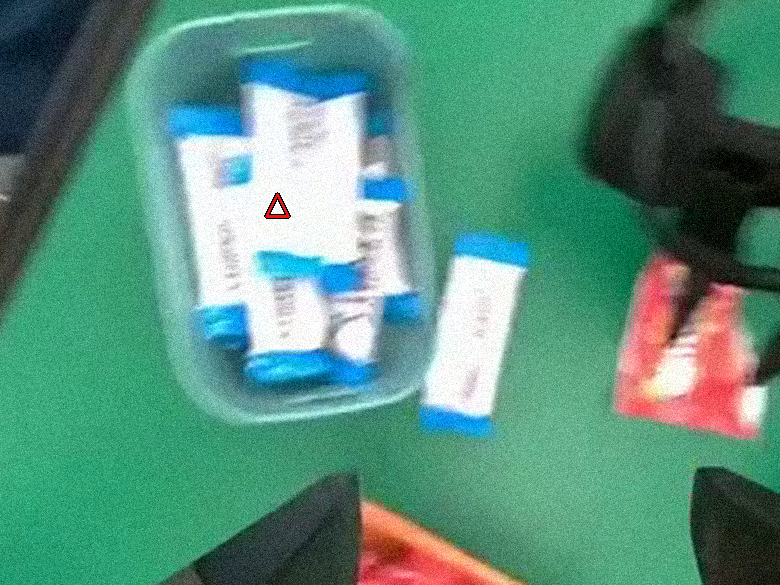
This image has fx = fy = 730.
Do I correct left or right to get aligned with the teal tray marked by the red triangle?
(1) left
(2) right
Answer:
(1) left
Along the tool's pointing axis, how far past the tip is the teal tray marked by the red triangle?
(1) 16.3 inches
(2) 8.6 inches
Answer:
(2) 8.6 inches
